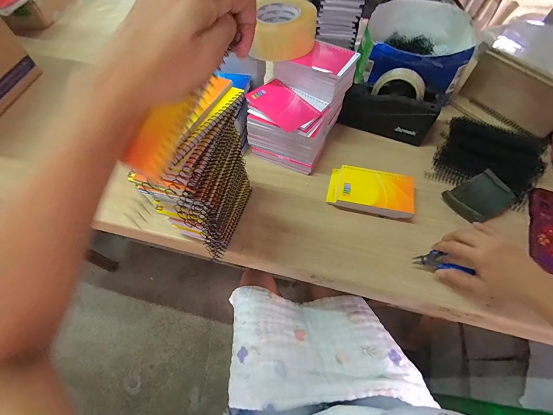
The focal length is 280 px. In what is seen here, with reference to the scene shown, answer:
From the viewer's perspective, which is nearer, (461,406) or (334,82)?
(334,82)

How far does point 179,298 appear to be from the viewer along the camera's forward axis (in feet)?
4.428

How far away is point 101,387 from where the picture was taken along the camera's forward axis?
1158mm

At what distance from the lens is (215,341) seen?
125.8 centimetres

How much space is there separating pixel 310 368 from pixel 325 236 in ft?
0.862

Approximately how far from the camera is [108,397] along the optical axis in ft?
3.738

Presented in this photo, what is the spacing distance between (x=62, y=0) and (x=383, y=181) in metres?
1.224

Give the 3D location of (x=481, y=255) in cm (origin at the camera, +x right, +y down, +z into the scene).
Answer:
(27.5, 6.5, 38.2)

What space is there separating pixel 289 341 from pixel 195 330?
0.865 meters

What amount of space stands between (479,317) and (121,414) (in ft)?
4.434

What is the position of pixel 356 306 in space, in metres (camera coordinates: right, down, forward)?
(0.174, 0.217, 0.614)

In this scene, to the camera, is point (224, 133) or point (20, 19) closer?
point (224, 133)

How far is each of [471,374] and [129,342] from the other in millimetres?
1335

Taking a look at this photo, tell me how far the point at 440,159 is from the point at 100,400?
1.504 m

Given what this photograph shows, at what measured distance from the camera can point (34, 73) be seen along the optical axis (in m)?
0.762

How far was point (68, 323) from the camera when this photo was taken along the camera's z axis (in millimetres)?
1311

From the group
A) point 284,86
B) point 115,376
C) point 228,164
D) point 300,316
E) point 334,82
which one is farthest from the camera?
point 115,376

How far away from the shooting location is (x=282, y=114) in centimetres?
50.1

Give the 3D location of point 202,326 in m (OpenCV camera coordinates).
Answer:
(-0.347, 0.554, 1.285)

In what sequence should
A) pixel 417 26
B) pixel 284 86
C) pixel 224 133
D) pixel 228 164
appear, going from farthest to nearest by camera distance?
pixel 417 26, pixel 284 86, pixel 228 164, pixel 224 133

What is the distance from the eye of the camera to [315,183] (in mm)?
560

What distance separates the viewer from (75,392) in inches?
44.91

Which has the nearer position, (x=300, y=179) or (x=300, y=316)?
(x=300, y=179)
